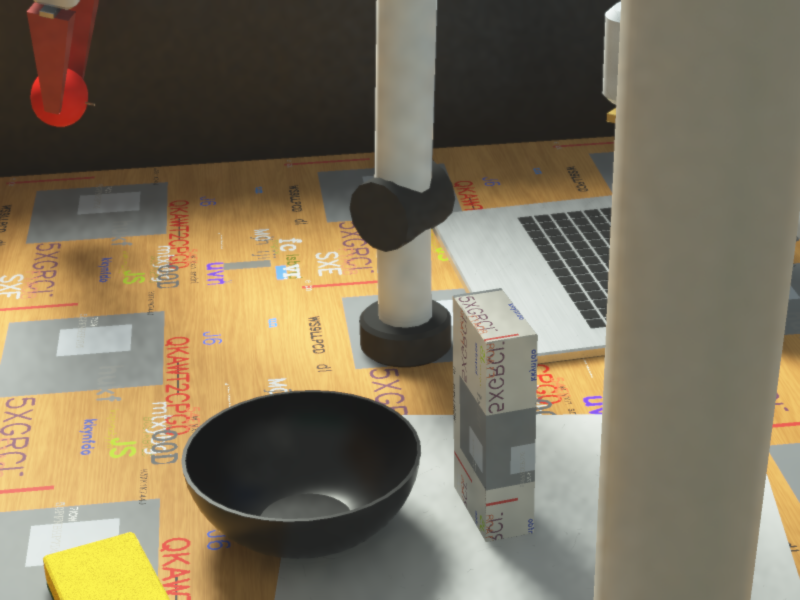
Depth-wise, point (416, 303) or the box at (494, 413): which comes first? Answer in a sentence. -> Between point (416, 303) and the box at (494, 413), the one that comes first in depth is the box at (494, 413).
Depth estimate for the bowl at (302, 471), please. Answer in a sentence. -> The range from the camera to the bowl at (302, 471) is 130 centimetres.
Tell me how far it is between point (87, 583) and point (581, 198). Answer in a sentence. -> As the crow flies, point (87, 583) to point (581, 198) is 86 centimetres.
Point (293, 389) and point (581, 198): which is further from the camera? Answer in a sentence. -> Of the two, point (293, 389) and point (581, 198), the farther is point (581, 198).
